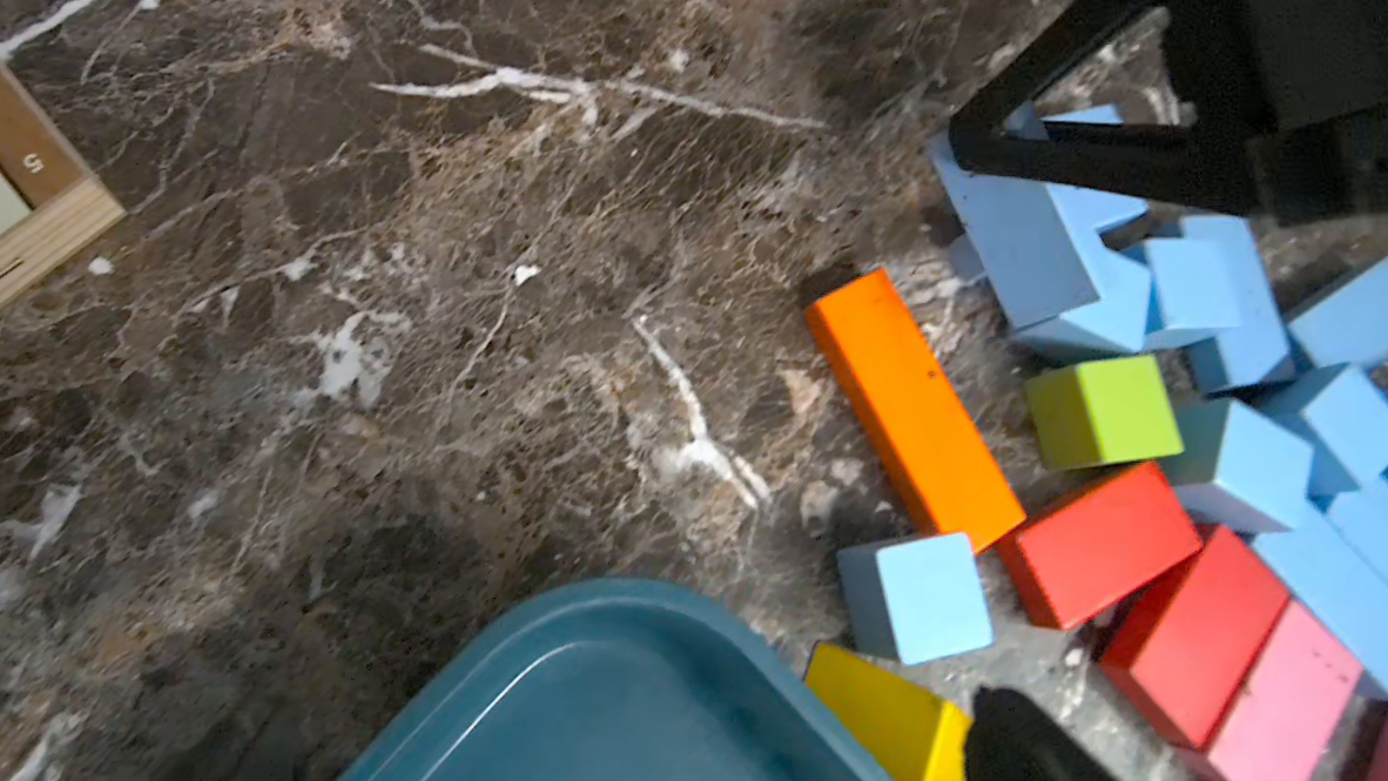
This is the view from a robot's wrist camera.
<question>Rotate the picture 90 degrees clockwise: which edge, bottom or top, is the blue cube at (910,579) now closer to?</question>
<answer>bottom</answer>
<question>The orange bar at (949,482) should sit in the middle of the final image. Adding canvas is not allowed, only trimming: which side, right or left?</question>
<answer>left</answer>
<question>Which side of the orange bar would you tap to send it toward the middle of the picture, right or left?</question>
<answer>right</answer>
